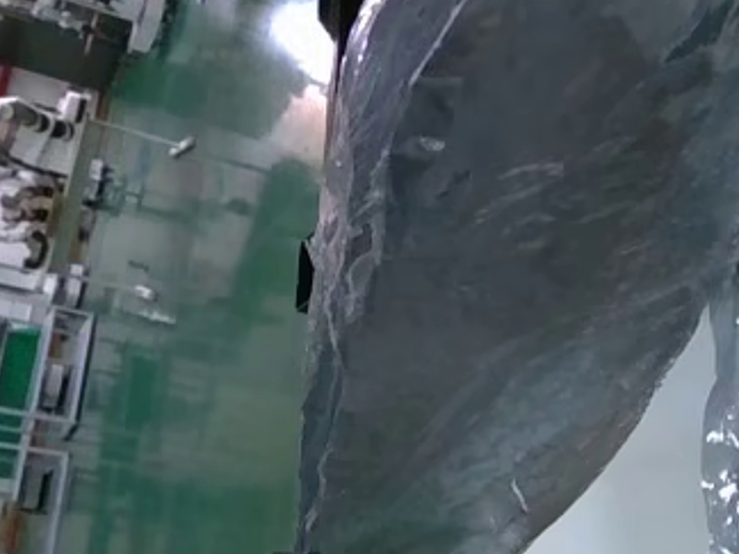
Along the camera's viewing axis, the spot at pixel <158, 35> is 7.07m out.
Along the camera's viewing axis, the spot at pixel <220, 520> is 3.43m out.
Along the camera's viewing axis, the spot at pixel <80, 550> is 5.41m out.
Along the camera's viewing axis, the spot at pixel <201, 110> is 5.26m out.
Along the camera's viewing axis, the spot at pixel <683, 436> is 0.52m out.
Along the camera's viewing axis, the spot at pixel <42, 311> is 6.83m out.
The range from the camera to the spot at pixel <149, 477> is 4.43m.
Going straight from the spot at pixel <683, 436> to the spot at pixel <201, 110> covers 5.00m.
